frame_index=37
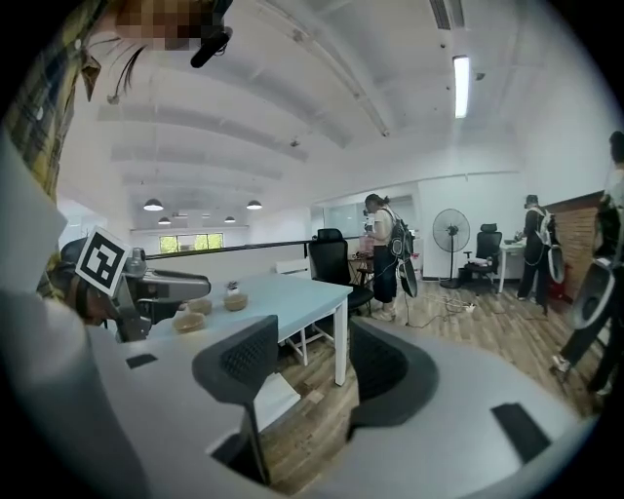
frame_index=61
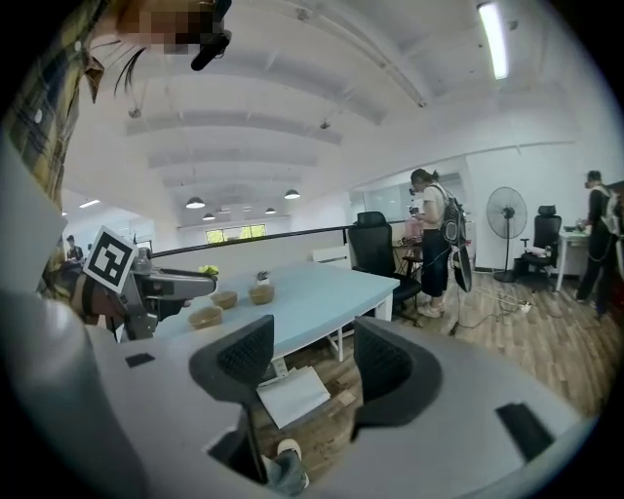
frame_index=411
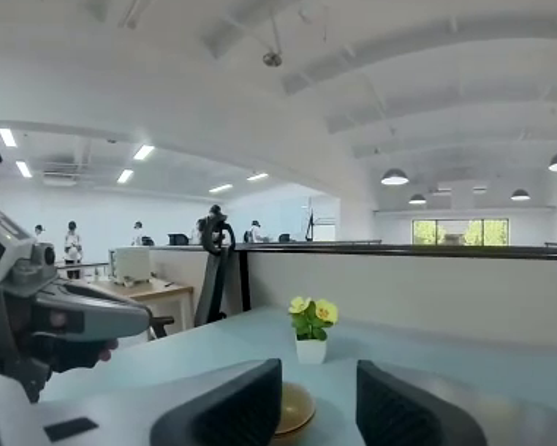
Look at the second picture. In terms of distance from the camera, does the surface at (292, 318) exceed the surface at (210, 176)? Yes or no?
no
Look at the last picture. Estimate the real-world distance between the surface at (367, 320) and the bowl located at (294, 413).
46 cm
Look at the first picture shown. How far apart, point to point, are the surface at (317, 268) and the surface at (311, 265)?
8 cm
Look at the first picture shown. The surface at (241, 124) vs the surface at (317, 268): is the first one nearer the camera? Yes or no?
no
